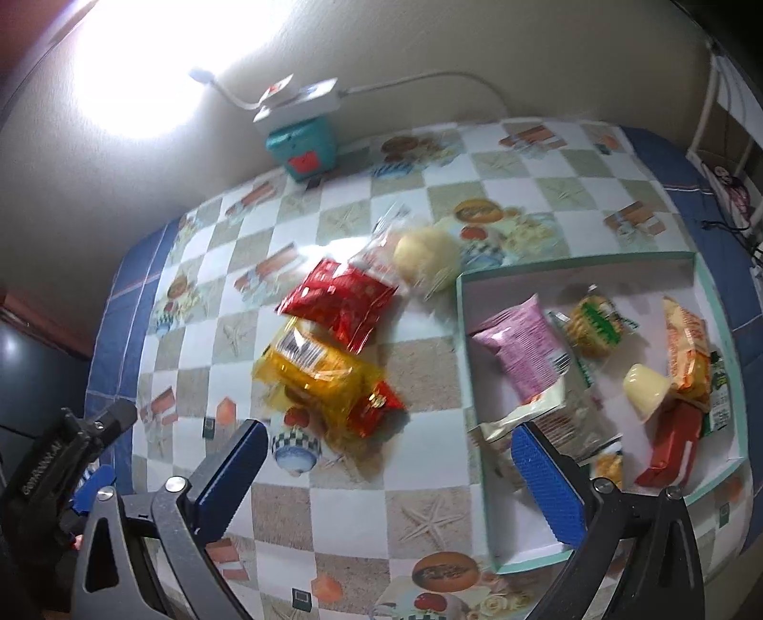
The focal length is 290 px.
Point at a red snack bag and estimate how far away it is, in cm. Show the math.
Pixel: (341, 301)
Edge pixels: (322, 325), (354, 266)
Span in pixels = sqrt((354 - 322)^2 + (325 - 266)^2) = 67 px
True span ≈ 6.0 cm
Distance from the camera = focal length * true span / span in pixels = 290 * 6.0 / 67 = 26.0 cm
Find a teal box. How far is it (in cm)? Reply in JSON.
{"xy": [303, 146], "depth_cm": 31.2}
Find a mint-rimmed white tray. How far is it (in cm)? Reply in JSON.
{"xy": [465, 344], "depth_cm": 20.6}
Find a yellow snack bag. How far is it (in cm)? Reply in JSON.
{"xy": [317, 370], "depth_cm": 22.0}
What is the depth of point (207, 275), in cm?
35.5
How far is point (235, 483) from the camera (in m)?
0.077
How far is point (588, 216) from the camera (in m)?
0.249
